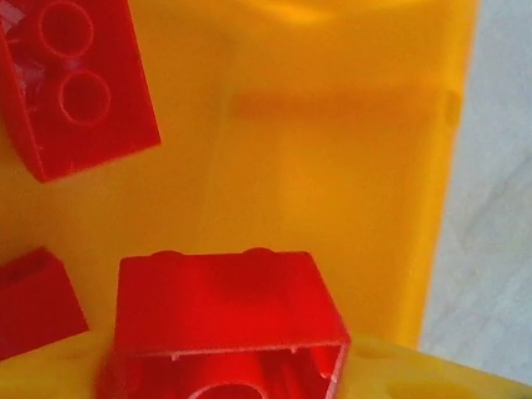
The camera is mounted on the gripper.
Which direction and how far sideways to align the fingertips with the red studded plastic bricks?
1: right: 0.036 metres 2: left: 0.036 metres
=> 2
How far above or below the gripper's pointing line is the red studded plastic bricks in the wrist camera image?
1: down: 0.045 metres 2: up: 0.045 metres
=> 2
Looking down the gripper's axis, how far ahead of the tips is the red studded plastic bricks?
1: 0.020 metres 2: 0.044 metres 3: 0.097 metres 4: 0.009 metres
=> 2
